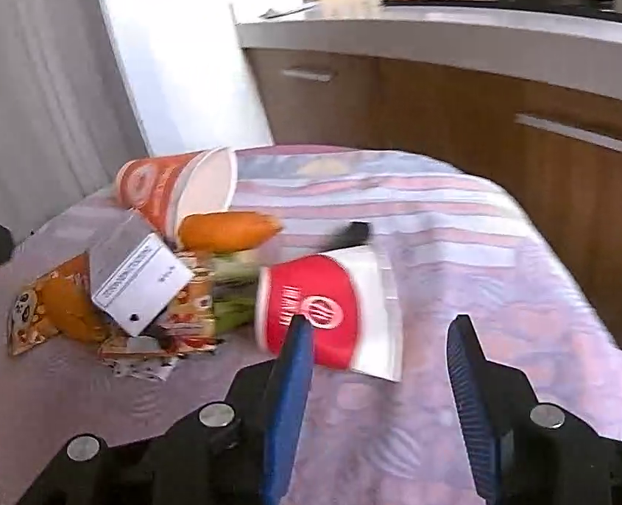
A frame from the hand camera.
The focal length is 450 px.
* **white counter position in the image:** (x=531, y=27)
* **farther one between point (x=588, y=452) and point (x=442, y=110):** point (x=442, y=110)
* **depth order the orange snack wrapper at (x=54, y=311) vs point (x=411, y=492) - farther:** the orange snack wrapper at (x=54, y=311)
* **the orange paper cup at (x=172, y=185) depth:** 36.6cm
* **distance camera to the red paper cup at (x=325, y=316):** 23.8cm
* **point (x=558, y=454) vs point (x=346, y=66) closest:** point (x=558, y=454)
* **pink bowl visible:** no
